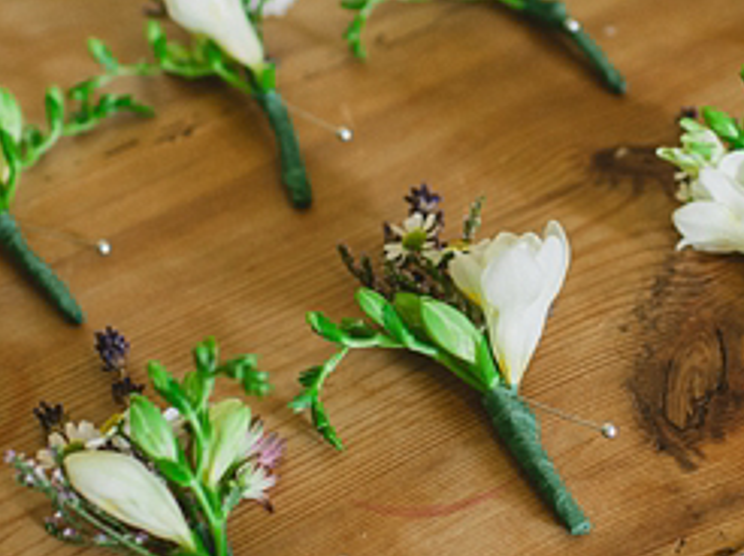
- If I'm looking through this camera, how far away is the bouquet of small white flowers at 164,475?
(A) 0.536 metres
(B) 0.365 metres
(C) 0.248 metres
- A
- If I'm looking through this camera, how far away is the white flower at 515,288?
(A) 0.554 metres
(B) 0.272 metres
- A
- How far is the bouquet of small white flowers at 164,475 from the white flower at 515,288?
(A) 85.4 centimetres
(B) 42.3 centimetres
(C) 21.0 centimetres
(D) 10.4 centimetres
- D
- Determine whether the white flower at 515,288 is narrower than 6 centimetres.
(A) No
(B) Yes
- B
